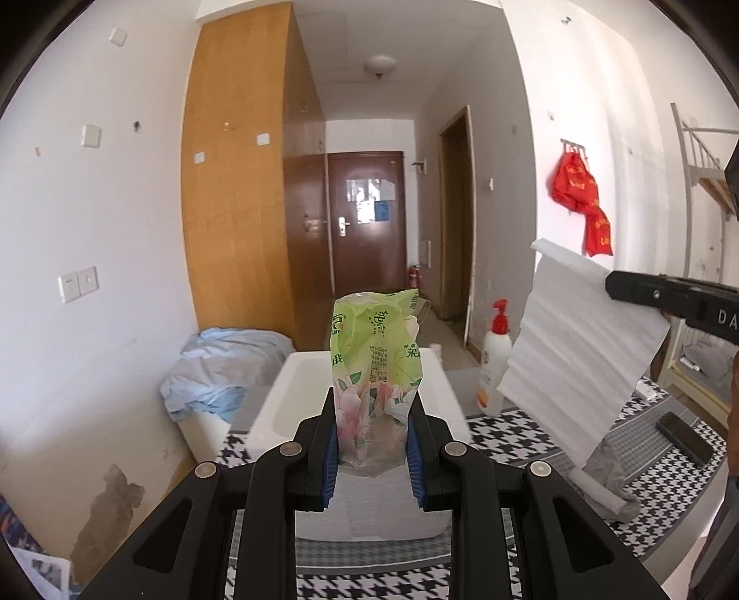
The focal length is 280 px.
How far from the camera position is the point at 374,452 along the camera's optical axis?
0.10m

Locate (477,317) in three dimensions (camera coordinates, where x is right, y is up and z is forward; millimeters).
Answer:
(822, 29, 2097)

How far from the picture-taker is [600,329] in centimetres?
14.5

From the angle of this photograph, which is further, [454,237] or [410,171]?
[410,171]

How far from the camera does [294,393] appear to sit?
28.9 cm

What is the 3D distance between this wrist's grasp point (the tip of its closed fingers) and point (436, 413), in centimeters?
12.1

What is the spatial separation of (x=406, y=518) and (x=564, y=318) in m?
0.22

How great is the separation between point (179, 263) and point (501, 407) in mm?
1495

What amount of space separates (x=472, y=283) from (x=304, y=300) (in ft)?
4.24

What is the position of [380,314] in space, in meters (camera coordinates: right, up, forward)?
(0.004, 0.003, 0.124)

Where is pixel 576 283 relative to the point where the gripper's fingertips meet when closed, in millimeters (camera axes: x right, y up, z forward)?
(138, 60, 24)

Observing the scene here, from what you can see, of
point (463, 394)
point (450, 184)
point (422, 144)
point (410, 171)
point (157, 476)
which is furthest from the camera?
point (410, 171)

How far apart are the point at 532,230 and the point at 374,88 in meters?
2.33

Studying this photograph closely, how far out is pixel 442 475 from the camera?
7.1cm

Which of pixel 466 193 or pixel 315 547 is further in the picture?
pixel 466 193

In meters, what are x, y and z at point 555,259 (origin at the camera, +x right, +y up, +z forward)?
(0.124, 0.041, 0.159)

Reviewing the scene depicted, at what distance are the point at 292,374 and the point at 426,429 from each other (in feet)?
0.78

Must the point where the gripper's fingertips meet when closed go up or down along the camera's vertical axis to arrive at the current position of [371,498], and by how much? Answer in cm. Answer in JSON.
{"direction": "down", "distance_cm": 11.6}

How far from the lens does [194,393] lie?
96.4 centimetres

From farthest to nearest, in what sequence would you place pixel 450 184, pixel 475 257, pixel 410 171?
1. pixel 410 171
2. pixel 450 184
3. pixel 475 257

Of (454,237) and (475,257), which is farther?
(454,237)

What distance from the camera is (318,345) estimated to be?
85.53 inches

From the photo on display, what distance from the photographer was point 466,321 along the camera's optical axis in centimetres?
227.2

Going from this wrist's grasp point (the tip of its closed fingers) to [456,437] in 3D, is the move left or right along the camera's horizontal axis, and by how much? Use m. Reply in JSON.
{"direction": "right", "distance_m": 0.065}

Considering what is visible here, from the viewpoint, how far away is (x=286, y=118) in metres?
1.15

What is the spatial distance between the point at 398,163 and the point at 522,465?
3858 mm

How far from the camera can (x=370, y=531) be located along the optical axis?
232 millimetres
